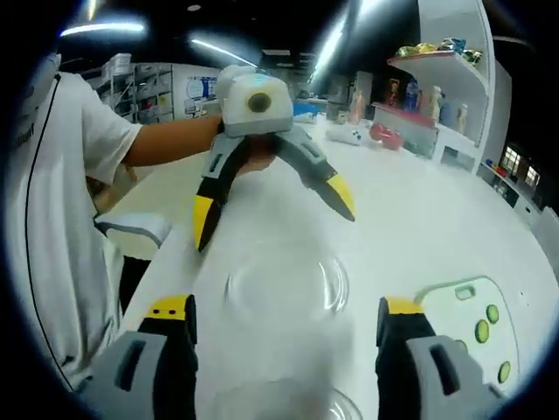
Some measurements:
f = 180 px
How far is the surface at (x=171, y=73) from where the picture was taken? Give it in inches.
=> 116 in
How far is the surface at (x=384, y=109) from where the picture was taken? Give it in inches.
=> 36 in
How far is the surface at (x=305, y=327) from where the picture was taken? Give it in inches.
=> 5 in
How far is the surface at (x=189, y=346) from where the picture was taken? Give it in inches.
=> 2 in
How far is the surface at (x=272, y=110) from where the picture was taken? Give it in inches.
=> 7 in
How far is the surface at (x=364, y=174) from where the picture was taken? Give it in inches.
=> 15 in
